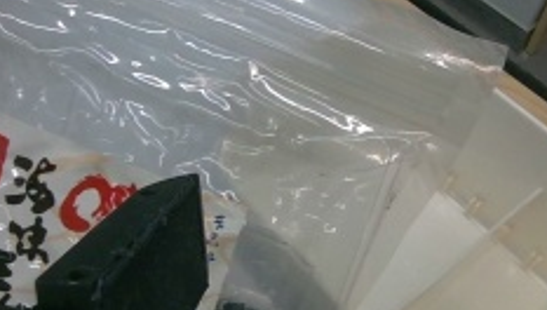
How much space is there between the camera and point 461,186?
12.80 inches

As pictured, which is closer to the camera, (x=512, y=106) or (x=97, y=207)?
(x=97, y=207)

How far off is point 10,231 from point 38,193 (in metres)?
0.015

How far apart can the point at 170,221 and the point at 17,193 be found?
11.3 centimetres

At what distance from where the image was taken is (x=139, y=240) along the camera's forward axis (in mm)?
75

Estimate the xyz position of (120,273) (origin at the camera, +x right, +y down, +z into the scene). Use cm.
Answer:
(-1.9, 1.5, 6.8)

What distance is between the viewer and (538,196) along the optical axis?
27.3 cm

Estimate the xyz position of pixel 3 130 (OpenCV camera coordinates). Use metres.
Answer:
(-0.085, -0.008, 0.179)

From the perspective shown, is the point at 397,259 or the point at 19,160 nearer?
the point at 19,160

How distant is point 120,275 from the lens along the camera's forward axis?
0.068 m

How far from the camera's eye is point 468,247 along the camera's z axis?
0.309 metres

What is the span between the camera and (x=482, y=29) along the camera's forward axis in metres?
1.485

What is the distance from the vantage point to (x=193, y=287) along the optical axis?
92 mm

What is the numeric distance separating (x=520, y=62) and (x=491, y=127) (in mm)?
1306

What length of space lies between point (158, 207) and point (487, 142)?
0.836 feet

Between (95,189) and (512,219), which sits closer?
(95,189)

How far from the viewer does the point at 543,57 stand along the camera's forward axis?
1.437m
